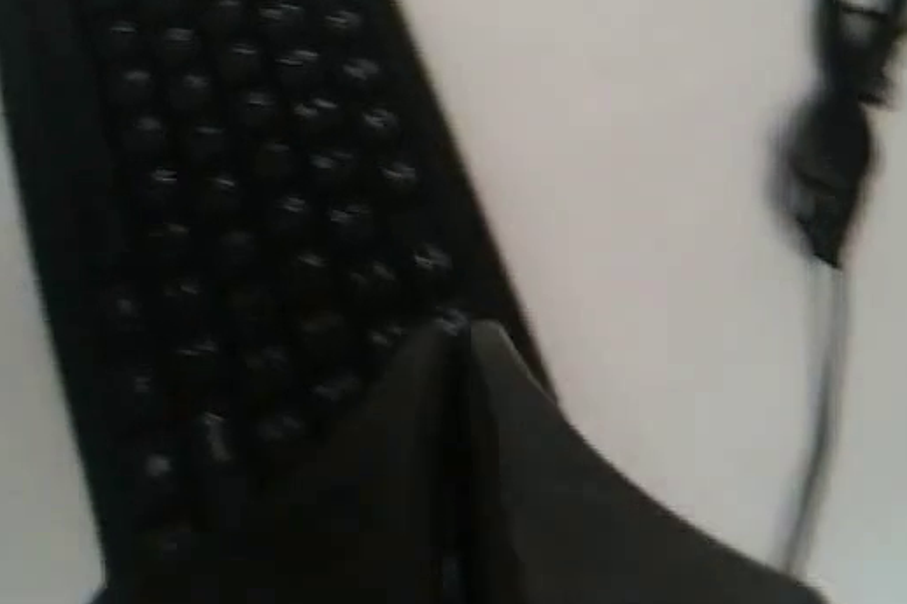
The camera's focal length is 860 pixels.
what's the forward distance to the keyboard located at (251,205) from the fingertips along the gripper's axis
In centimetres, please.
about 15.2 cm

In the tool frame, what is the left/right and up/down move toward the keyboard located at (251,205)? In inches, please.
2.3 in left and 1.0 in down

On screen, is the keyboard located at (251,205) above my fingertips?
yes

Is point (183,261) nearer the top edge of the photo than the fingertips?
yes

